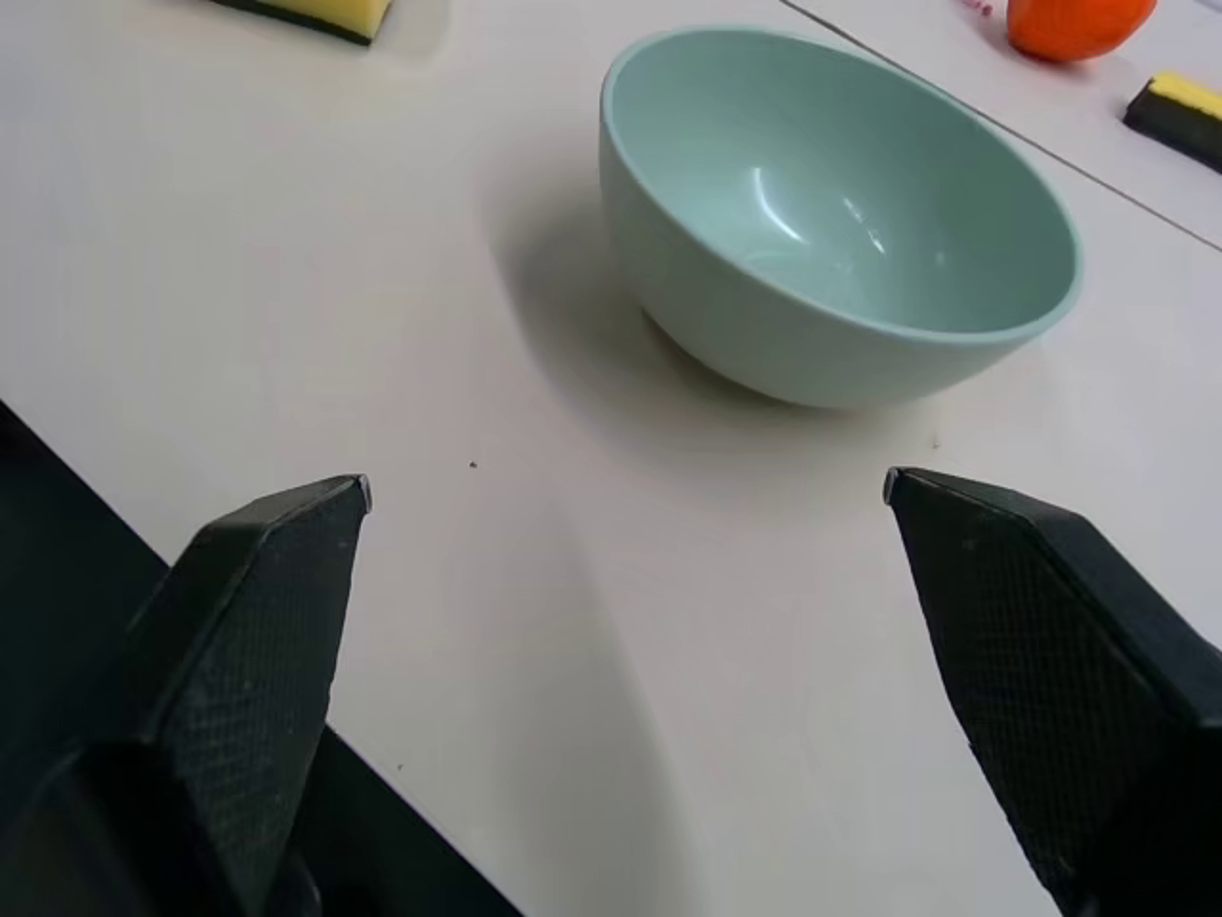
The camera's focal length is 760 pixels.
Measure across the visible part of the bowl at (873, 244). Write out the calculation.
Real span: about 11.7 cm
Endpoints: (601, 154), (1066, 309)
Span in the image = sqrt((1066 - 601)^2 + (309 - 154)^2) = 490 px
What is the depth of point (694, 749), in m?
0.160
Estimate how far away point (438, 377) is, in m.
0.205
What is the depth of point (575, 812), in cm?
14.6
